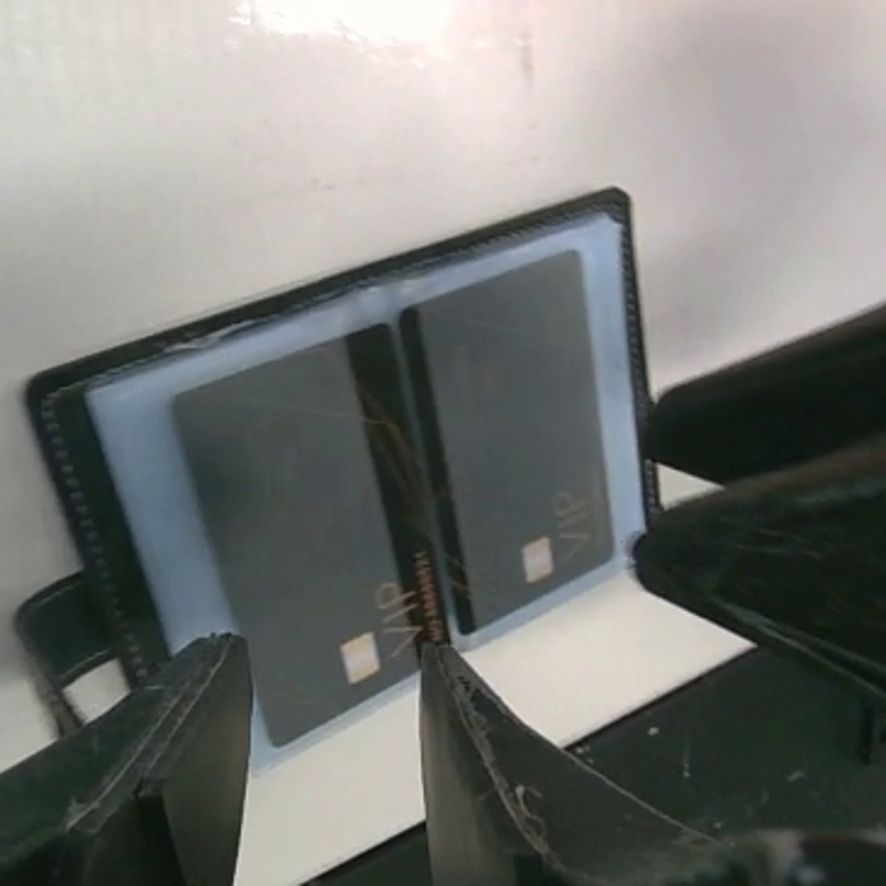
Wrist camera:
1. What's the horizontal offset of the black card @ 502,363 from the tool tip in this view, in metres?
Right by 0.037 m.
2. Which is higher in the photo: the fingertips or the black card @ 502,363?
The black card @ 502,363.
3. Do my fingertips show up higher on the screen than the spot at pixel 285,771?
Yes.
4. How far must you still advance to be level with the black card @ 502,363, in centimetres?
9.6 cm.
